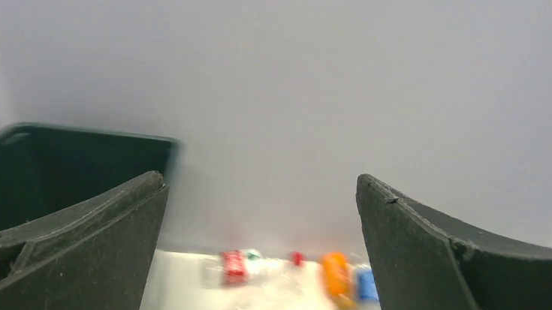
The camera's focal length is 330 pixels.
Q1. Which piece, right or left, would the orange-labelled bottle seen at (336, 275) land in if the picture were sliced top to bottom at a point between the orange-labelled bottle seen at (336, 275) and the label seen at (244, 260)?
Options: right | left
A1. right

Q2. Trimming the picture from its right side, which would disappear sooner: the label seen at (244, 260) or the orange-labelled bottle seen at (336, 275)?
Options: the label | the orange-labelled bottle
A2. the orange-labelled bottle

